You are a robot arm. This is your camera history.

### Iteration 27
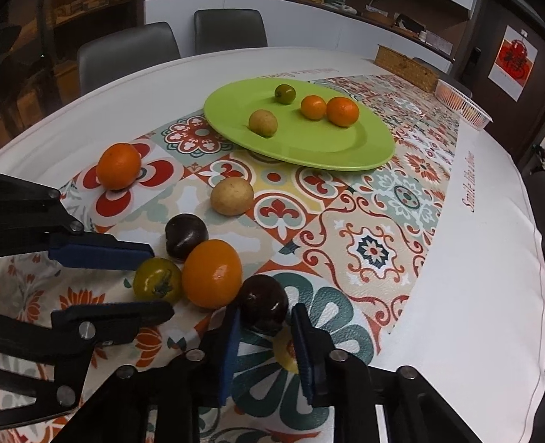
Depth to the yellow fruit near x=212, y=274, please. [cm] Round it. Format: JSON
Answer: {"result_cm": 11}
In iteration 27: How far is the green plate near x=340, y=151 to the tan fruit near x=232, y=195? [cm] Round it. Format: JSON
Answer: {"result_cm": 13}

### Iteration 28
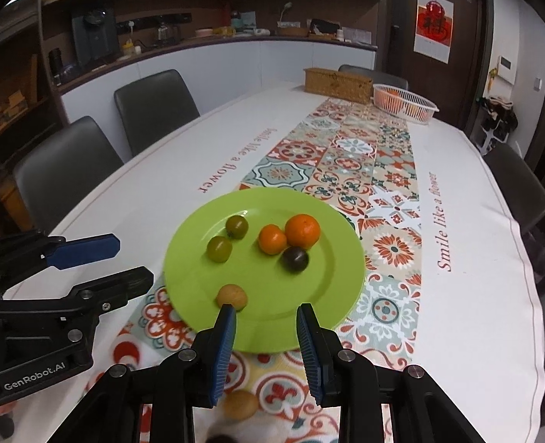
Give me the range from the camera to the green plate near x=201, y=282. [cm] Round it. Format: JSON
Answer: {"result_cm": 24}
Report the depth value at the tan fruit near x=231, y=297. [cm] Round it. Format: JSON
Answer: {"result_cm": 21}
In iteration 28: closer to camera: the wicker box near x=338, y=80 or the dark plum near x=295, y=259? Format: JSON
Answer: {"result": "dark plum"}
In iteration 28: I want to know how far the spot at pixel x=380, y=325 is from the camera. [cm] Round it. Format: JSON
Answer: {"result_cm": 21}
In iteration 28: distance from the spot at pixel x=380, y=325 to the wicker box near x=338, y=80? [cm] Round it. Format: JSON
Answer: {"result_cm": 85}
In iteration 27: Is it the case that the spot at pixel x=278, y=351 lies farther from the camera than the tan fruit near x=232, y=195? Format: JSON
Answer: {"result": false}
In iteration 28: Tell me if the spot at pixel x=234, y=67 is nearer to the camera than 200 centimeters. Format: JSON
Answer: {"result": true}
